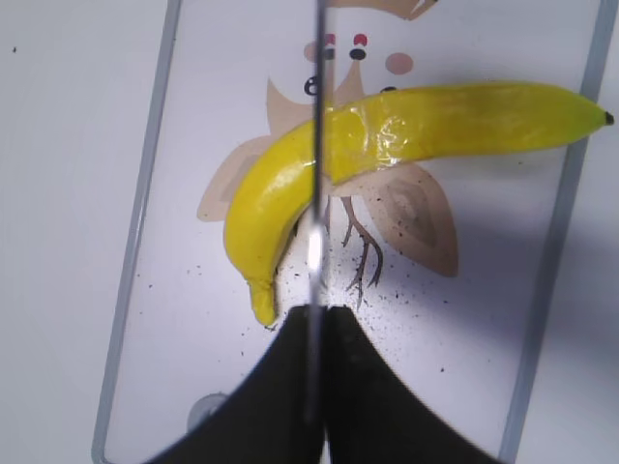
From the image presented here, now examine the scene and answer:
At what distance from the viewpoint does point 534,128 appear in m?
0.195

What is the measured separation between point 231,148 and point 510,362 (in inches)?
7.03

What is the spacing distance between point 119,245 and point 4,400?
0.436 feet

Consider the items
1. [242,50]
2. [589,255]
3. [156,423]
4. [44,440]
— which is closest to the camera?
[589,255]

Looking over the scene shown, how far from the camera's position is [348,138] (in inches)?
8.32

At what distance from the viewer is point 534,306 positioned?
0.230 metres

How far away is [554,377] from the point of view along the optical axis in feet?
0.769

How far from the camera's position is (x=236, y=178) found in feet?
0.845

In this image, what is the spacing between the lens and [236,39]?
0.254m

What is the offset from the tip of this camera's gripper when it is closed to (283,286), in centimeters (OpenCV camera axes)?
(-1.8, 0.5, 13.4)

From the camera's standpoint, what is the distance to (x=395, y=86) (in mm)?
239

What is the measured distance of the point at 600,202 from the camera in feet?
0.740

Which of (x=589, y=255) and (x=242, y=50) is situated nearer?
(x=589, y=255)

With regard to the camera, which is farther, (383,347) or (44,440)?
(44,440)

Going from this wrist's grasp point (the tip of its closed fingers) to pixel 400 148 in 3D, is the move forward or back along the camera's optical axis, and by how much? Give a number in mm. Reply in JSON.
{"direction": "forward", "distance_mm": 89}

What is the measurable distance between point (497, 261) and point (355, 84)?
0.369ft

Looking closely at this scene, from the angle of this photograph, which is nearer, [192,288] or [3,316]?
[192,288]

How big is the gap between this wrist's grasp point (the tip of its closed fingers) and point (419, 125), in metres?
0.120

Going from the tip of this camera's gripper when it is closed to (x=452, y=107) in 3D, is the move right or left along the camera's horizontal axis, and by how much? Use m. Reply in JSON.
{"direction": "right", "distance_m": 0.057}

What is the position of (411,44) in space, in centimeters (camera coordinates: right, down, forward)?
(4.9, -8.5, 23.6)

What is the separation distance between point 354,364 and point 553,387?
0.628ft

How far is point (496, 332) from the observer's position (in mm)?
233

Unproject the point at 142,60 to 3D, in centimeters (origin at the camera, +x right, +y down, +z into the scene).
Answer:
(-9.6, -8.9, 27.0)

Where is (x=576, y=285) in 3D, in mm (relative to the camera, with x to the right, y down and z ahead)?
(127, 33, 230)

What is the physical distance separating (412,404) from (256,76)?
0.210 m

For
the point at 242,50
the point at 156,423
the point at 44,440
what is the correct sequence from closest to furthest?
the point at 242,50
the point at 156,423
the point at 44,440

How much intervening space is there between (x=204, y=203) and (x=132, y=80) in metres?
0.083
